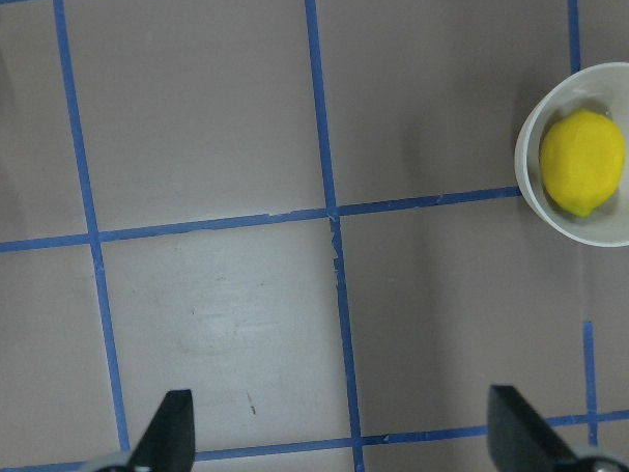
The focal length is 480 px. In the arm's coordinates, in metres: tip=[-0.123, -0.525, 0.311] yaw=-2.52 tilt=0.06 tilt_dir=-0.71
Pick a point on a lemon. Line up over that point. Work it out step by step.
Lemon: pixel (581, 156)
Spot straight below the gripper: (320, 264)
Offset right in the picture ≈ 0.223 m
Offset up in the picture ≈ 0.096 m
Picture right, in the arm's axes = (cos(yaw), sin(yaw)) = (cos(-2.52), sin(-2.52)) = (-0.813, -0.582)
Picture up, in the arm's axes = (-sin(yaw), cos(yaw)) = (0.582, -0.813)
Move = offset right * picture right + offset up * picture up = 0.223 * (-0.813, -0.582) + 0.096 * (0.582, -0.813) = (-0.125, -0.208) m
Goal = tip + move = (-0.123, -0.525) + (-0.125, -0.208) = (-0.248, -0.733) m
Length of the move = sqrt((-0.125)^2 + (-0.208)^2) = 0.243 m
Lined up before moving (within 0.02 m)? 0.243 >= 0.02, so no
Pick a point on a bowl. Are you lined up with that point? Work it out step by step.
Bowl: pixel (598, 88)
Spot straight below the gripper: (320, 264)
Offset right in the picture ≈ 0.256 m
Offset up in the picture ≈ 0.160 m
Picture right, in the arm's axes = (cos(yaw), sin(yaw)) = (cos(-2.52), sin(-2.52)) = (-0.813, -0.582)
Picture up, in the arm's axes = (-sin(yaw), cos(yaw)) = (0.582, -0.813)
Move = offset right * picture right + offset up * picture up = 0.256 * (-0.813, -0.582) + 0.160 * (0.582, -0.813) = (-0.115, -0.279) m
Goal = tip + move = (-0.123, -0.525) + (-0.115, -0.279) = (-0.238, -0.804) m
Length of the move = sqrt((-0.115)^2 + (-0.279)^2) = 0.302 m
Lined up (within 0.02 m)? 0.302 >= 0.02, so no
